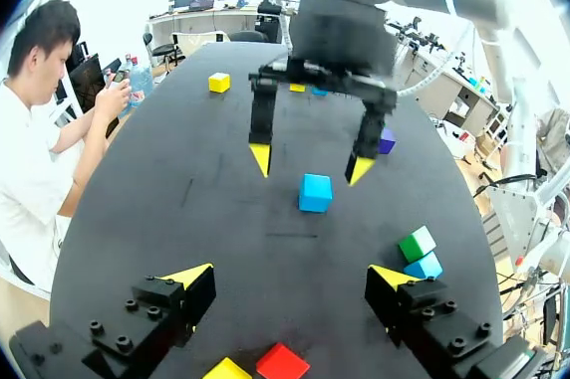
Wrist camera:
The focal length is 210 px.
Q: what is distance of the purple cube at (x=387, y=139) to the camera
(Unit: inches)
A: 11.6 inches.
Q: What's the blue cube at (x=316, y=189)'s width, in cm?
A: 3.4 centimeters.
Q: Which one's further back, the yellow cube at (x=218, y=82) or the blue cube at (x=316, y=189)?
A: The yellow cube.
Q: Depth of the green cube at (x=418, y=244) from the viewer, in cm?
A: 20.1 centimeters.
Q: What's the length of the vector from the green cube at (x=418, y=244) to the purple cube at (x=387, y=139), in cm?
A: 17.0 centimeters.
